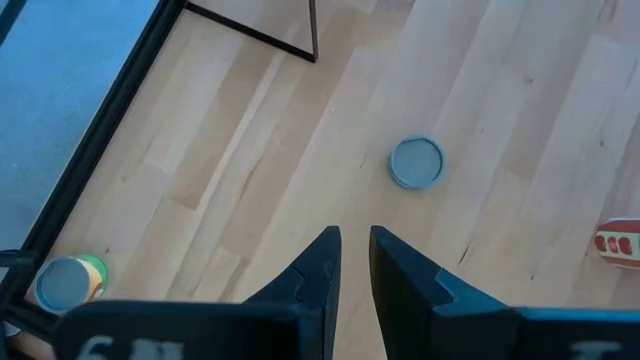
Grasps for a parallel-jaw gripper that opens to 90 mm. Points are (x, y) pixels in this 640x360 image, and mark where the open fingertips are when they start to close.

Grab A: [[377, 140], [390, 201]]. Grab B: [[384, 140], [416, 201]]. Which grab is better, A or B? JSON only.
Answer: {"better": "B", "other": "slips"}

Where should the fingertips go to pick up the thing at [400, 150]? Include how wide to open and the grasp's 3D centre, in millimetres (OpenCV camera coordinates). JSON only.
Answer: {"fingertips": [[394, 137], [431, 193]], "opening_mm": 86, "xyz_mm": [114, -23, 412]}

